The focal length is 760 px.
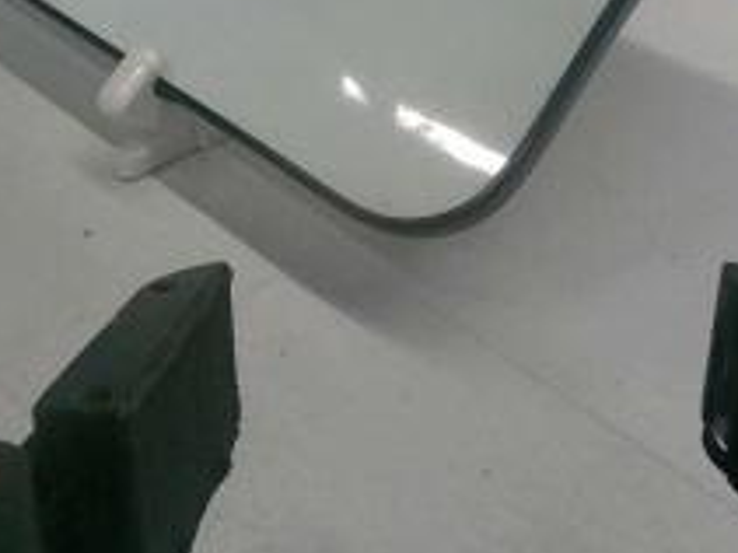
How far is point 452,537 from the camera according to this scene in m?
0.169

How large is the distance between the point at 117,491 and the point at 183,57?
179 mm

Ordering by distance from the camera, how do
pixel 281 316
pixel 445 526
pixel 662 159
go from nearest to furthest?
1. pixel 445 526
2. pixel 281 316
3. pixel 662 159

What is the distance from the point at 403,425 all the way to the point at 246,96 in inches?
3.97

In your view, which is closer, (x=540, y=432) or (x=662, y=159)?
(x=540, y=432)

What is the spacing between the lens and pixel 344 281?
21.9cm

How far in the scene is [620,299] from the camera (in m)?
0.221

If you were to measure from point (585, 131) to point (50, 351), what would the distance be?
195 mm

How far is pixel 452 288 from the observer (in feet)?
0.721

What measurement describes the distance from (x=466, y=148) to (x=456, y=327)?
0.051m

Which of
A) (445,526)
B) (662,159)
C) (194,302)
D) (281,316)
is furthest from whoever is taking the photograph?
(662,159)

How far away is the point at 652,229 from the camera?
0.244 metres

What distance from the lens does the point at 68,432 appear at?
6.8 centimetres

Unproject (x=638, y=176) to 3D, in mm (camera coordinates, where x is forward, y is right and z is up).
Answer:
(261, 94, 35)

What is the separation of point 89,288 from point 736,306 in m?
0.171

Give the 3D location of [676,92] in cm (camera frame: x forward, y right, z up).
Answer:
(30.1, 12.4, 7.4)

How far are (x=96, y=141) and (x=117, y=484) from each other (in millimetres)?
207

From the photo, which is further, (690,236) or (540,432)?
(690,236)

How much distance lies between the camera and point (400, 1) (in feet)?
0.658

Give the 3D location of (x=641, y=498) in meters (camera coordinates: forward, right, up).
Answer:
(0.178, 0.065, -0.053)

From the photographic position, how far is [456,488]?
0.177 meters

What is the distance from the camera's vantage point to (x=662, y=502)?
17.8 cm
